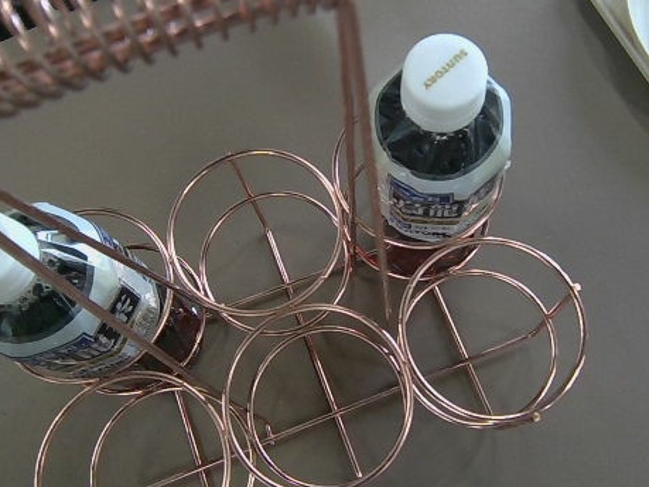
Measured lengthwise in real life, which is shorter, the cap at pixel (446, 68) or the bottle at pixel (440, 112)?
(a) the cap
(b) the bottle
-> a
How must the cap at pixel (446, 68) translate in the camera frame (left/right, up/down, forward/back) to arrive where the bottle at pixel (440, 112) is?
-> left by 0.2cm, then down by 1.5cm, then forward by 0.2cm
